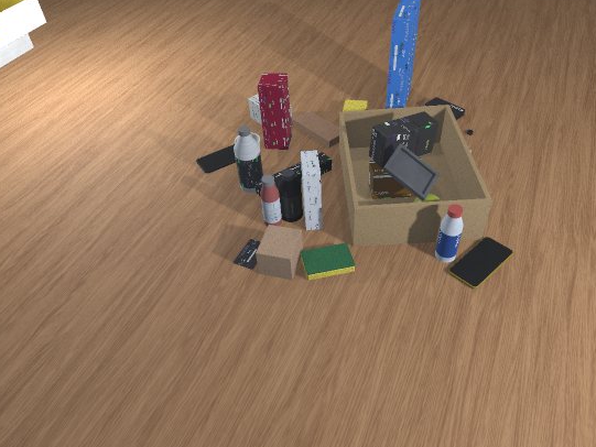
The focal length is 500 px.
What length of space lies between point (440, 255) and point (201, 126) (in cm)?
87.4

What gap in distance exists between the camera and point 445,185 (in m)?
1.332

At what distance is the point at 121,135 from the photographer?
159.5 centimetres

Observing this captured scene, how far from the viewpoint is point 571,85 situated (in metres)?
1.659

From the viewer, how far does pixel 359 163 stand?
142.0 cm

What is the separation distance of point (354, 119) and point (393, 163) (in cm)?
26.7

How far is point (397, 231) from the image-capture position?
116.5cm

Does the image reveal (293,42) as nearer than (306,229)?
No

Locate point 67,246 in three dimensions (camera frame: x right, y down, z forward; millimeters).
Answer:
(-575, 56, 1249)

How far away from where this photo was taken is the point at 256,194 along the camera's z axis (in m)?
1.353

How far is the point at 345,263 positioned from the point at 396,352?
23.3 cm

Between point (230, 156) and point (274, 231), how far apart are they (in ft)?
1.351

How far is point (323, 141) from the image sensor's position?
149.3 cm

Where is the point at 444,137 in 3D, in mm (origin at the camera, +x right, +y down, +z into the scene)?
(408, -241, 1419)

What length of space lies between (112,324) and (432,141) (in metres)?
0.885

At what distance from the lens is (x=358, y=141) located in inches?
57.42

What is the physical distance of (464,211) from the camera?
1127mm

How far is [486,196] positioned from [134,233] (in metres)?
0.845

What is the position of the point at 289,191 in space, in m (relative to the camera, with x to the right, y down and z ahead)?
(-0.021, -0.077, 1.201)
